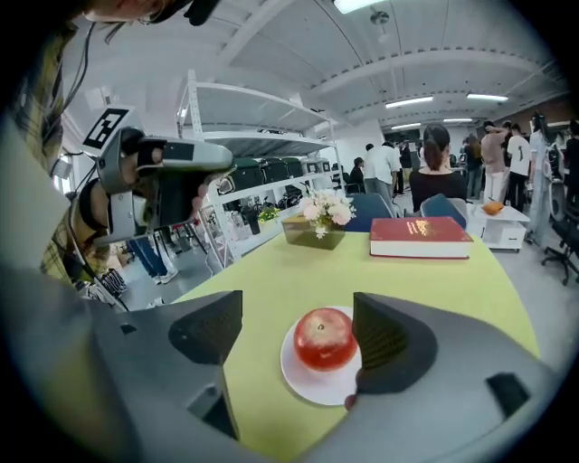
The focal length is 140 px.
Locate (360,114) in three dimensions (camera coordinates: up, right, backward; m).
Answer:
(3.610, 2.143, -3.324)

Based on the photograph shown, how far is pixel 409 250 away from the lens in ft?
0.904

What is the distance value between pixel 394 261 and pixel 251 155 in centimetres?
169.7

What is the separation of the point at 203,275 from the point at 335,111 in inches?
193.92

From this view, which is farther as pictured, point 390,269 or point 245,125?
point 245,125

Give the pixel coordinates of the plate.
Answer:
(311, 388)

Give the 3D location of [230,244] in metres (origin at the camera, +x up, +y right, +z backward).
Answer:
(-0.110, -0.410, -0.840)

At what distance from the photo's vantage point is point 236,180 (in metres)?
0.907

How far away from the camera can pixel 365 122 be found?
4.106 metres

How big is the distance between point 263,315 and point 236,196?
0.785 meters

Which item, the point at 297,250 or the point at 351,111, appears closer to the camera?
the point at 297,250

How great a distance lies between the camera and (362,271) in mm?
300

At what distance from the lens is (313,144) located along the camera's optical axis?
1558mm

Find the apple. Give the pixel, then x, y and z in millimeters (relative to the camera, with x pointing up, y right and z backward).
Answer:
[323, 339], at (-117, 32, -117)

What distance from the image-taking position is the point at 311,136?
2201 millimetres

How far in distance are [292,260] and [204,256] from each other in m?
2.255

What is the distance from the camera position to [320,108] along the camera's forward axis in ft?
8.509

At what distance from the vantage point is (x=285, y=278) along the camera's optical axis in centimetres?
35.2

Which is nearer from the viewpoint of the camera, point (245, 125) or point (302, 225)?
point (302, 225)
